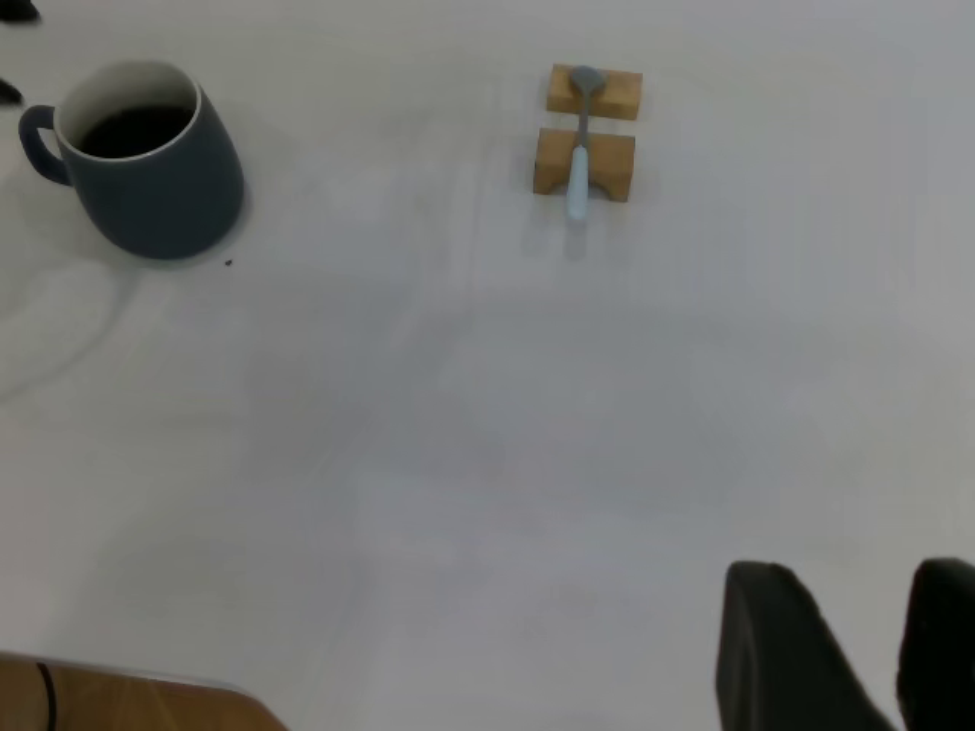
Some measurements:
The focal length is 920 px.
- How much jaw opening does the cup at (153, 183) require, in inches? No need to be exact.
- 4 in or so.
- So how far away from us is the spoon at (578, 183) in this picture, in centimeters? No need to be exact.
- 55 cm.
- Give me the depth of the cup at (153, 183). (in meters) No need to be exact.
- Looks like 0.50 m.
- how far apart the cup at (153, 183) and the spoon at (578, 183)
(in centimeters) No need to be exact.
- Somewhere around 24 cm.
